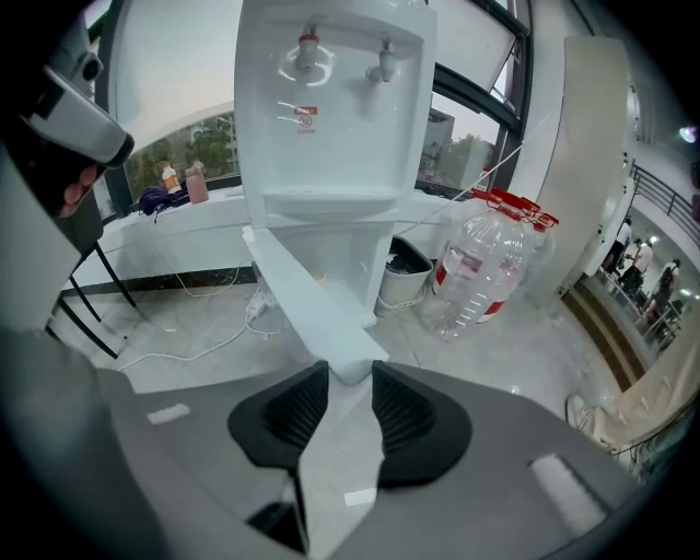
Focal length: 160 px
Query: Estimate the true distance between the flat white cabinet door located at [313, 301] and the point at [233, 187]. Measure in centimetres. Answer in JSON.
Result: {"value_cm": 81.9}
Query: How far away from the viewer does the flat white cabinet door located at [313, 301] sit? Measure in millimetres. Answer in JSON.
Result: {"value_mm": 146}
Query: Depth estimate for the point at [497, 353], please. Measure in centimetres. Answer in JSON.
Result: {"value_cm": 50.9}
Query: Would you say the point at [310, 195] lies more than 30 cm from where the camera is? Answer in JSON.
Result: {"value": false}
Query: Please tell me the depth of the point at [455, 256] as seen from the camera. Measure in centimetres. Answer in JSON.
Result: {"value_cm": 43.7}
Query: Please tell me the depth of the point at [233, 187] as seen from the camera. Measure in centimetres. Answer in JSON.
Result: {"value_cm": 61.2}
